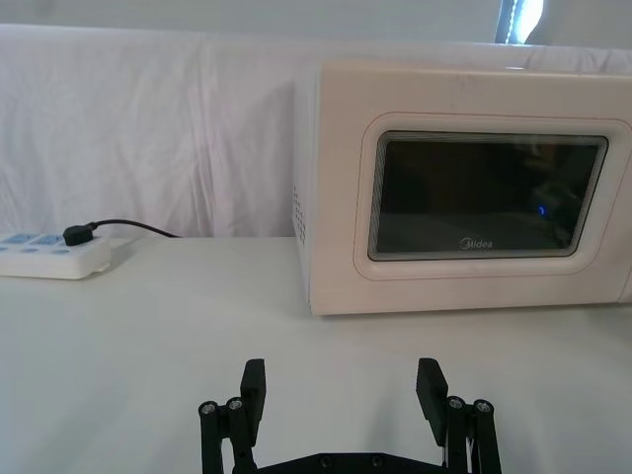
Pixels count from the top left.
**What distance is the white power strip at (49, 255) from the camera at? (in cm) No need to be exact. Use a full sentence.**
The white power strip at (49, 255) sits 46 cm from the camera.

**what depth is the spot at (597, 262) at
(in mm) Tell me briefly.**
The spot at (597, 262) sits 414 mm from the camera.

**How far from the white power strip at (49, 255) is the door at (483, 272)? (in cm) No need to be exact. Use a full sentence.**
The door at (483, 272) and the white power strip at (49, 255) sit about 49 cm from each other.

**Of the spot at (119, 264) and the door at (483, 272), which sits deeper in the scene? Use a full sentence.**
Comparing how far the spot at (119, 264) and the door at (483, 272) are from the camera, the farther is the spot at (119, 264).

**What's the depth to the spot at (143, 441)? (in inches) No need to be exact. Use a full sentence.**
From the viewpoint of this photo, the spot at (143, 441) is 10 in away.

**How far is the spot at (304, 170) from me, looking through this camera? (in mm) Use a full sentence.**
From the viewpoint of this photo, the spot at (304, 170) is 416 mm away.

